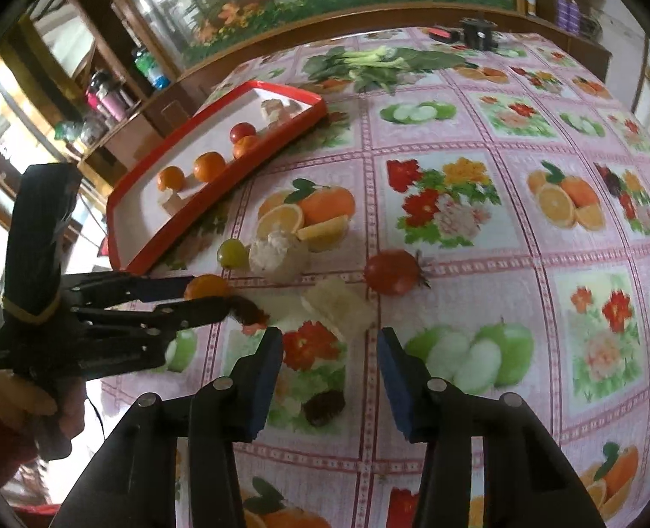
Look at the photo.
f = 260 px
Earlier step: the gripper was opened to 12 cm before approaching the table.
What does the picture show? Black grippers are over a table with a patterned cloth, scattered food items and a red-rimmed tray.
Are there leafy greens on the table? Yes, near the far end.
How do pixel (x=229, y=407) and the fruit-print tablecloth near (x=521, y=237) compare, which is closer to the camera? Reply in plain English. Pixel (x=229, y=407).
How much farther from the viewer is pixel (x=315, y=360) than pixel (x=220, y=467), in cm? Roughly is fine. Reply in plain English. Pixel (x=315, y=360) sits 11 centimetres further back.
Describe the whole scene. A table is covered with a cloth printed with fruit and flowers, and several small food items lie on it along with a bunch of leafy greens. A white tray with a red rim holds more small items. Black gripper jaws reach in from the bottom, and a hand holds another black device at the left.
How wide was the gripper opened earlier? The gripper was opened to 12 cm.
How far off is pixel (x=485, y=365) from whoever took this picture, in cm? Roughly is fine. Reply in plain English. Depth: 13 centimetres.
